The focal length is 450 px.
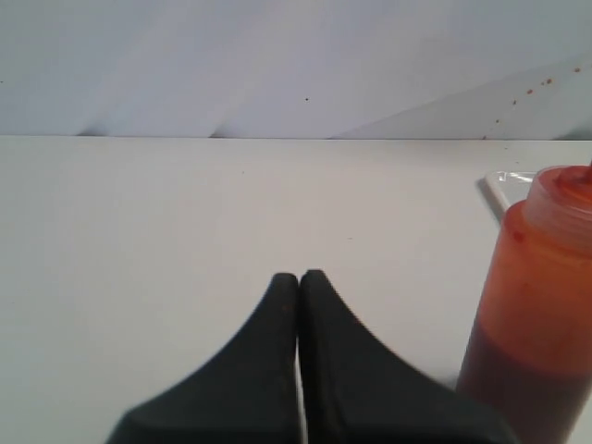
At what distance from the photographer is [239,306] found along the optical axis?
400 millimetres

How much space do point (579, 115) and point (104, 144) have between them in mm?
738

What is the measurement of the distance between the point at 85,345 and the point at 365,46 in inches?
19.66

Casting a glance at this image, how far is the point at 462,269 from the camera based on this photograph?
0.457 meters

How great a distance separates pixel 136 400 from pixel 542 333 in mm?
261

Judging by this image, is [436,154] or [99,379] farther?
[436,154]

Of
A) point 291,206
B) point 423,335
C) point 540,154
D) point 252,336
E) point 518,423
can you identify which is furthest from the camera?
point 540,154

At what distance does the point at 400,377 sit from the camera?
0.073 metres

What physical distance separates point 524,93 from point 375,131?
23.6 centimetres

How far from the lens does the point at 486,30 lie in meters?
0.641

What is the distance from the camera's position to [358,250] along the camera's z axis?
0.476 meters

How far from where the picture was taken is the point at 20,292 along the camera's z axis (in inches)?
15.96

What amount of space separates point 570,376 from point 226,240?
1.069 feet

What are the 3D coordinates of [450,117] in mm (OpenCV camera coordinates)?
(243, -132, 715)

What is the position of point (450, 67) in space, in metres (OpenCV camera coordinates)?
(0.226, -0.195, 0.665)

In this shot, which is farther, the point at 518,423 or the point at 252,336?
the point at 518,423

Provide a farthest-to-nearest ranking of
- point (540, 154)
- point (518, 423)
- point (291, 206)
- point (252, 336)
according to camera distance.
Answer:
1. point (540, 154)
2. point (291, 206)
3. point (518, 423)
4. point (252, 336)

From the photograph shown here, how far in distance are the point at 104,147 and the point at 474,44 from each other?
0.544 meters

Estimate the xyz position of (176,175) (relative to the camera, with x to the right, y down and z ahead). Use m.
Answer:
(-0.154, -0.034, 0.595)

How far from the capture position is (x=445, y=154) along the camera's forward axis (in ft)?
2.271

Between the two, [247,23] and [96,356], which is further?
[247,23]

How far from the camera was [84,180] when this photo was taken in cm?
57.1

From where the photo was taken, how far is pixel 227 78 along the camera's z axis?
63.3 cm
